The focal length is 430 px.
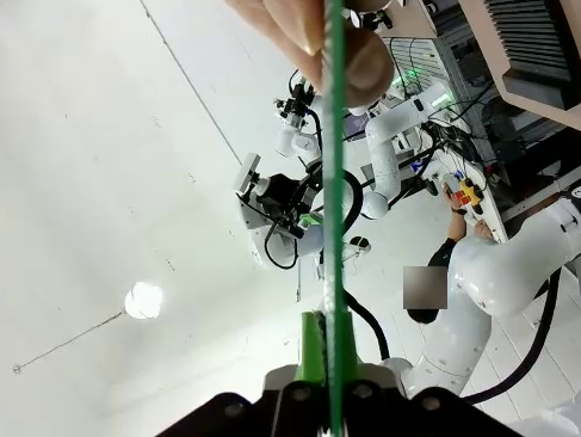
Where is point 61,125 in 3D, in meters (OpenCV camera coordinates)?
(-2.668, -1.065, 4.422)

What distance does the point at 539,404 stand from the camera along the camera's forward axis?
6.362 feet

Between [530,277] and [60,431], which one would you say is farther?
[60,431]

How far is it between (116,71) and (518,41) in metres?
4.597

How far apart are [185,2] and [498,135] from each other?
3702mm

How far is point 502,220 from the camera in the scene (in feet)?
6.111

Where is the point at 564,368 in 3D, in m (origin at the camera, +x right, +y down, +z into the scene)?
(1.604, 0.888, 2.053)

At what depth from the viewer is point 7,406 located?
3.287 m

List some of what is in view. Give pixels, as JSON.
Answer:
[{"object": "PCB", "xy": [335, 174]}]

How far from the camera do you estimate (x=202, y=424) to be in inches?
3.70

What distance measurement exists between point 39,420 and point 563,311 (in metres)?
4.777

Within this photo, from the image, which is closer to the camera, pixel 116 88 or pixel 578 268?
pixel 578 268

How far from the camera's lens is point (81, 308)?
4.799m

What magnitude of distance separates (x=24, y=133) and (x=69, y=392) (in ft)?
9.935

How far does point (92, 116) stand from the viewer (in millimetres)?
4439

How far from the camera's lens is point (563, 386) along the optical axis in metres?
1.953

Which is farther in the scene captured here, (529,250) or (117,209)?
(117,209)

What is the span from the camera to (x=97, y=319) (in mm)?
4932
